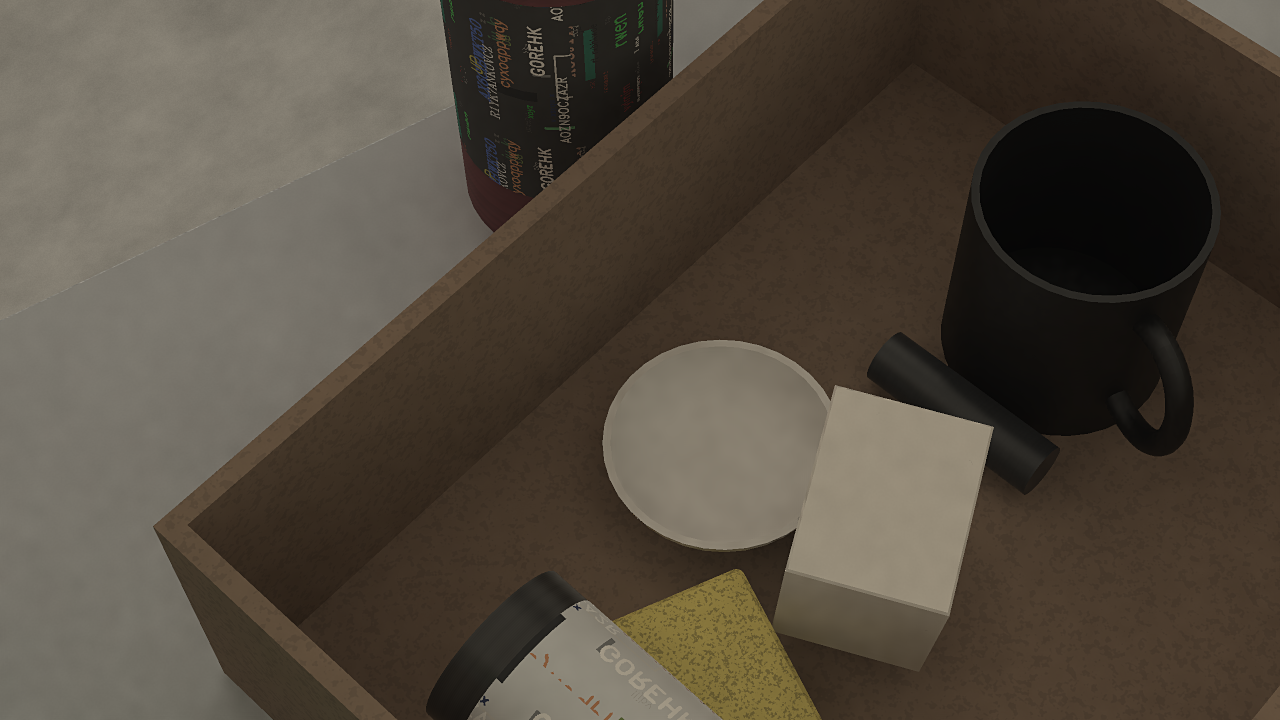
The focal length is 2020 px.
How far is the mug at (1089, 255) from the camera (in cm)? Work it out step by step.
True size ~ 12.8 cm
Edges: (1054, 434), (1119, 106)
Size in pixels = sqrt((1119 - 1054)**2 + (434 - 106)**2) = 334 px
Distance = focal length * true size / size in pixels = 2020 * 12.8 / 334 = 77.4 cm
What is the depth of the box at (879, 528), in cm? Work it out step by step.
True size ~ 5.4 cm
Edges: (802, 508), (964, 551)
Size in pixels = sqrt((964 - 802)**2 + (551 - 508)**2) = 168 px
Distance = focal length * true size / size in pixels = 2020 * 5.4 / 168 = 64.9 cm
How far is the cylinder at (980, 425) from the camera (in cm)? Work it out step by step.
True size ~ 7.9 cm
Edges: (880, 350), (1045, 473)
Size in pixels = sqrt((1045 - 880)**2 + (473 - 350)**2) = 206 px
Distance = focal length * true size / size in pixels = 2020 * 7.9 / 206 = 77.5 cm
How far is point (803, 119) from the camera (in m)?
0.829
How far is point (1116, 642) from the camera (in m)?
0.742
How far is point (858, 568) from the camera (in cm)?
65.5
